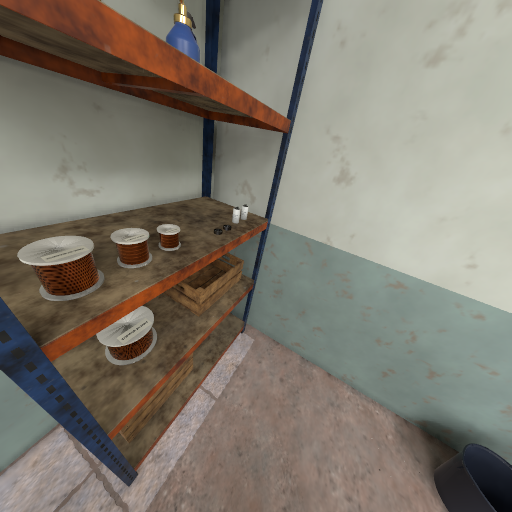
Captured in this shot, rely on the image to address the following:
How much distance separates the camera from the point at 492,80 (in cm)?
52.4

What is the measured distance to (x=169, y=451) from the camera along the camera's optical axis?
83.8 cm

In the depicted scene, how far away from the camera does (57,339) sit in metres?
0.295

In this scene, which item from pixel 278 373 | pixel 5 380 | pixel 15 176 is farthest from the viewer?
pixel 278 373

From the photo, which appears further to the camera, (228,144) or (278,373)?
(278,373)

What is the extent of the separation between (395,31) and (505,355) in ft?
4.256

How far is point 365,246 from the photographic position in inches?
33.61

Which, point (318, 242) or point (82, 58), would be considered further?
point (318, 242)

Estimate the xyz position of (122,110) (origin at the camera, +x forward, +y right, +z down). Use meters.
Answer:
(0.603, -0.446, -0.486)

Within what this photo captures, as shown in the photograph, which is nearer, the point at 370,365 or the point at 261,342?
the point at 370,365

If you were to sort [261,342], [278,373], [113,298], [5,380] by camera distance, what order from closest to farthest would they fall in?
1. [113,298]
2. [5,380]
3. [278,373]
4. [261,342]

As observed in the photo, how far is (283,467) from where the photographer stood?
864mm

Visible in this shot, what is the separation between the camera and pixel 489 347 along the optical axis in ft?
2.544

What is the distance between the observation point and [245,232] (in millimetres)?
765

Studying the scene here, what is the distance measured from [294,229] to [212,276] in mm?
566

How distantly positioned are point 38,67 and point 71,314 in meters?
0.601

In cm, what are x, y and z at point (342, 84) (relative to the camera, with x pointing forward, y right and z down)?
(67.7, 32.4, -64.3)

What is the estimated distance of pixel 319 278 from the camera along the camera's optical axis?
1.033m

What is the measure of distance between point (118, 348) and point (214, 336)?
710 millimetres

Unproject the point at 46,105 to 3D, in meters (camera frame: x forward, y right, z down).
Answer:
(0.467, -0.542, -0.390)

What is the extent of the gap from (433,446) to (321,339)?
81.3 cm

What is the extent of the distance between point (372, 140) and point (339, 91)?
0.224 m

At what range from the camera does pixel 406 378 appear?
1.016 metres
